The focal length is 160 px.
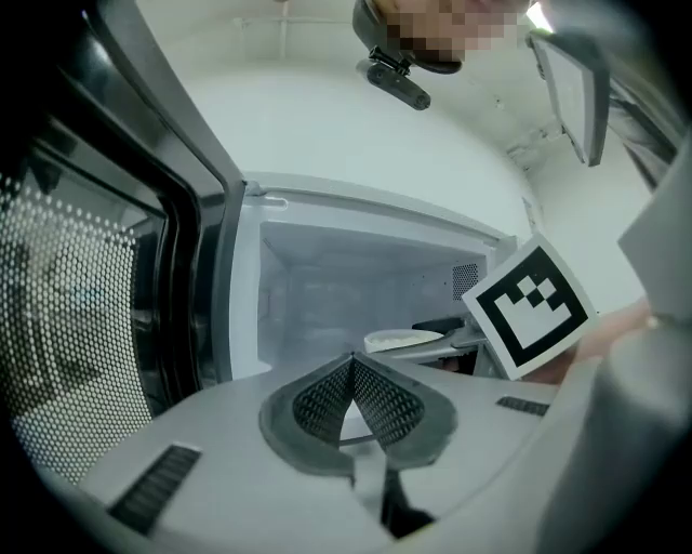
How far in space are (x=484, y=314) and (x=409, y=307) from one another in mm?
308

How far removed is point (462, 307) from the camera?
23.3cm

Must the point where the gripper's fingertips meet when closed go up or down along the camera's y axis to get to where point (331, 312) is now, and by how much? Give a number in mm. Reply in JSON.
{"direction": "down", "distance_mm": 42}

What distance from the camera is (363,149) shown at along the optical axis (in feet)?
2.53

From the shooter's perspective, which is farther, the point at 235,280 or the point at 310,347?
the point at 310,347

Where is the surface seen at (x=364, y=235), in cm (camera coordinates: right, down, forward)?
(1.6, -3.6, 14.8)

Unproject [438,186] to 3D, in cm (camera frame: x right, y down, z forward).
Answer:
(57.1, -55.4, 87.9)

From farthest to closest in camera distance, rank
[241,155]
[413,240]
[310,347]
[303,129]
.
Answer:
[303,129]
[241,155]
[310,347]
[413,240]

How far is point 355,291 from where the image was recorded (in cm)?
41.9

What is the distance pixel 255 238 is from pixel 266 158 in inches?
31.42

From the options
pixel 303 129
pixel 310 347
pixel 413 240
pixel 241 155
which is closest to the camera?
pixel 413 240

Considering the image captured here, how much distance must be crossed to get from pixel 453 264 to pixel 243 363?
0.32m

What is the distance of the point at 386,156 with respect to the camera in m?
0.80

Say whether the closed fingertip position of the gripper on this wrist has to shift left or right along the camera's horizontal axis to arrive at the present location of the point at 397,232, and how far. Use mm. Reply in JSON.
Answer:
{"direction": "right", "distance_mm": 39}

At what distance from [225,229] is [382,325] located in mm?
416

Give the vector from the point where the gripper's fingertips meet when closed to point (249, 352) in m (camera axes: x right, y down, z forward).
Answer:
(-0.091, 0.012, 0.008)

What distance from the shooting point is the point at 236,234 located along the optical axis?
0.10 metres

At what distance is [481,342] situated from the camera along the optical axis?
0.08m

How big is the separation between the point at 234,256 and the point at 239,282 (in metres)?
0.02

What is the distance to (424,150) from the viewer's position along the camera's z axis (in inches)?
35.09

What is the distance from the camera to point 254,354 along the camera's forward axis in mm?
122

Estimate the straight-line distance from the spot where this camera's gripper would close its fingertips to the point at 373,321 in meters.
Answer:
0.33

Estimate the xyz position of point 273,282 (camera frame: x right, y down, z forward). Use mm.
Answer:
(-150, 17, 311)

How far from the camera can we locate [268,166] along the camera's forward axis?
635 millimetres

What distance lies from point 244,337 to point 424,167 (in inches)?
47.03

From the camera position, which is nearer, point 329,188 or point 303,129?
point 329,188

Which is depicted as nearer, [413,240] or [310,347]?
[413,240]
